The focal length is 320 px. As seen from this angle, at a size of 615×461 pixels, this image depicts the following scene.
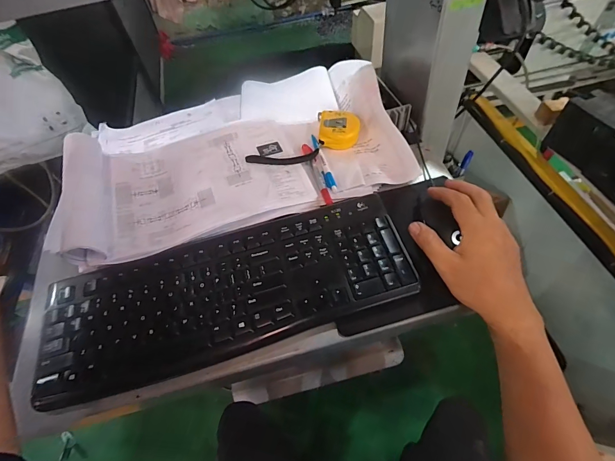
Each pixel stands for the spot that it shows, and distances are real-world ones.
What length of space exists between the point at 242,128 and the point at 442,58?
0.320 meters

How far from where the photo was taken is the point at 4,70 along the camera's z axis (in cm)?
57.7

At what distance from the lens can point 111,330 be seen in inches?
14.52

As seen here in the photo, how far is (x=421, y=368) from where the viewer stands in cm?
129.5

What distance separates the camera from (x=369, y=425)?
124.5cm

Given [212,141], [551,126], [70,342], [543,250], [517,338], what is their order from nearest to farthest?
[517,338] < [70,342] < [212,141] < [551,126] < [543,250]

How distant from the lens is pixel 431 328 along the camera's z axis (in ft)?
4.300

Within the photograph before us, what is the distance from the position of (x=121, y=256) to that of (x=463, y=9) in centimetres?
52.7

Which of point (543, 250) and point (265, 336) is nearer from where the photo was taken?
point (265, 336)

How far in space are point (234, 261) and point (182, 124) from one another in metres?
0.306

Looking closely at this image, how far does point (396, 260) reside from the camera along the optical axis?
1.249 feet

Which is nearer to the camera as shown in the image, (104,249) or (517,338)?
(517,338)

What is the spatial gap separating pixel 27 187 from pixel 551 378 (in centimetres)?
114.7

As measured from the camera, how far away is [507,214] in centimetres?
128.1

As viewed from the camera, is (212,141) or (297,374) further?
(297,374)

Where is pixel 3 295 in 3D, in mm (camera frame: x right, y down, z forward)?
(-809, 172, 854)

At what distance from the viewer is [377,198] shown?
439mm

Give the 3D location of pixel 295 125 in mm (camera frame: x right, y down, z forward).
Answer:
(-21, -184, 558)

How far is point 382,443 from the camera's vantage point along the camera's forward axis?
3.992ft

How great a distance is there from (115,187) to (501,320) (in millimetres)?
518

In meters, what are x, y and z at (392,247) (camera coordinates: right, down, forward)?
(0.103, 0.020, 0.391)

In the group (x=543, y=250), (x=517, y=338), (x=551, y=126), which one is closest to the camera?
(x=517, y=338)

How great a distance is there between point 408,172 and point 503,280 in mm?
200
